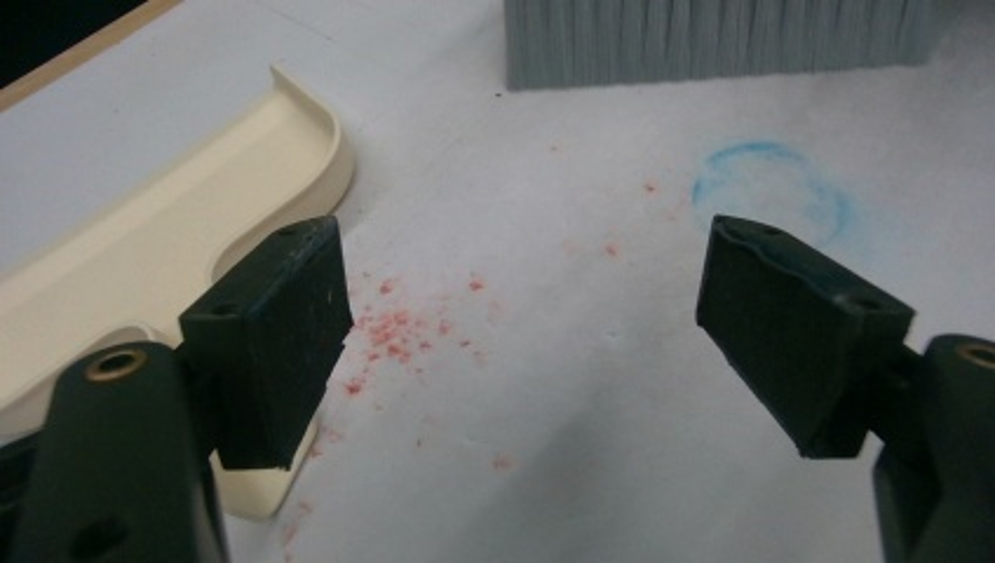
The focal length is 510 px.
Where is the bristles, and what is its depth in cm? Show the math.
Position in the image: (705, 41)
Endpoints: (505, 45), (932, 45)
Apparent span = 932 - 505 = 427 px
Physical span ≈ 15.8 cm
Distance = focal length * physical span / apparent span = 510 * 15.8 / 427 = 18.9 cm
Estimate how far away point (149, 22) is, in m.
0.347
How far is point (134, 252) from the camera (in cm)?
21.6
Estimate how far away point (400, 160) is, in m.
0.213
